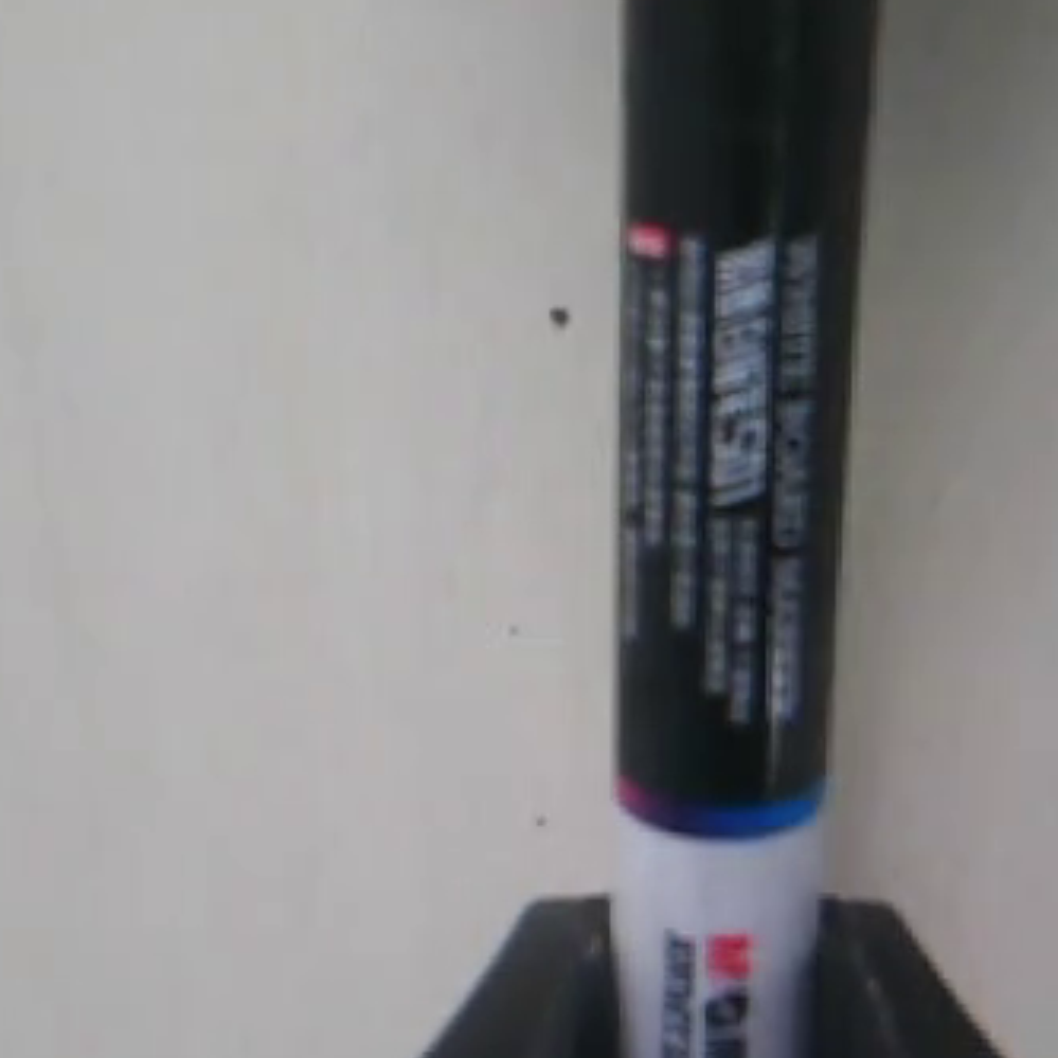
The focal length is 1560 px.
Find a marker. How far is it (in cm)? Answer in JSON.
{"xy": [748, 4], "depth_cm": 7.7}
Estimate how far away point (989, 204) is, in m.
0.107
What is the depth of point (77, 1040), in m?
0.183
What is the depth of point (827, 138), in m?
0.080
